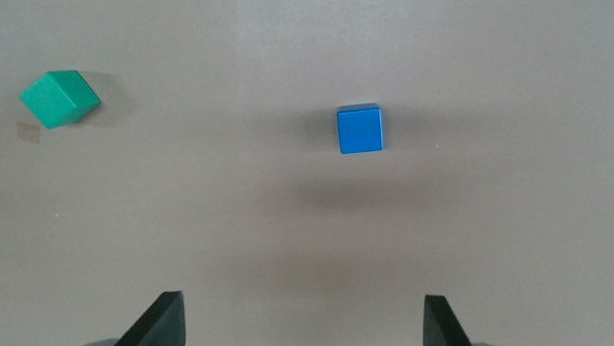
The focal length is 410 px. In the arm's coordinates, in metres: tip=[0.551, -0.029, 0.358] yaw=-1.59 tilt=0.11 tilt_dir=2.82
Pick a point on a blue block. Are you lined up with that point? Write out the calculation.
Blue block: pixel (360, 126)
Where the gripper would land: (332, 139)
Offset right in the picture ≈ 0.034 m
Offset up in the picture ≈ 0.024 m
Picture right, in the arm's axes = (cos(yaw), sin(yaw)) = (cos(-1.59), sin(-1.59)) = (-0.019, -1.000)
Picture up, in the arm's axes = (-sin(yaw), cos(yaw)) = (1.000, -0.019)
Move = offset right × picture right + offset up × picture up = 0.034 × (-0.019, -1.000) + 0.024 × (1.000, -0.019) = (0.023, -0.034) m
New position = tip + move = (0.551, -0.029) + (0.023, -0.034) = (0.574, -0.063) m
Length of the move = √(0.023² + (-0.034)²) = 0.041 m
Lined up (within 0.02 m)? 0.041 ≥ 0.02, so no
